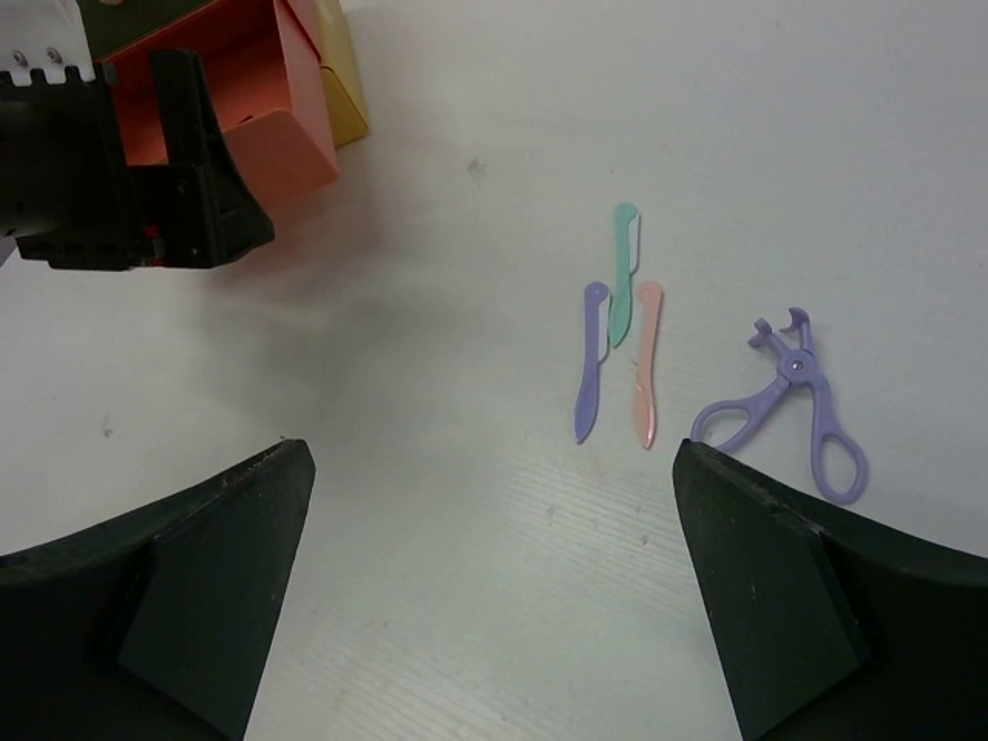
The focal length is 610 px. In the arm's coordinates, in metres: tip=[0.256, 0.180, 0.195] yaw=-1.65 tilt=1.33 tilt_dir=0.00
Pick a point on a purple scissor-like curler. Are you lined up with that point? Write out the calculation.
Purple scissor-like curler: at (797, 369)
Where the gripper would land if it went straight down: (607, 568)
Gap right in the picture: about 0.110 m
Gap up in the picture: about 0.094 m
Picture right, in the arm's axes = (cos(yaw), sin(yaw)) = (cos(-1.65), sin(-1.65)) = (-0.079, -0.997)
Picture up, in the arm's axes = (-sin(yaw), cos(yaw)) = (0.997, -0.079)
Move = gap right * picture right + gap up * picture up = 0.110 * (-0.079, -0.997) + 0.094 * (0.997, -0.079) = (0.085, -0.117) m
Goal = tip + move = (0.256, 0.180) + (0.085, -0.117) = (0.341, 0.063) m
Length of the move = sqrt(0.085^2 + (-0.117)^2) = 0.145 m
Lined up (within 0.02 m)? 0.145 >= 0.02, so no
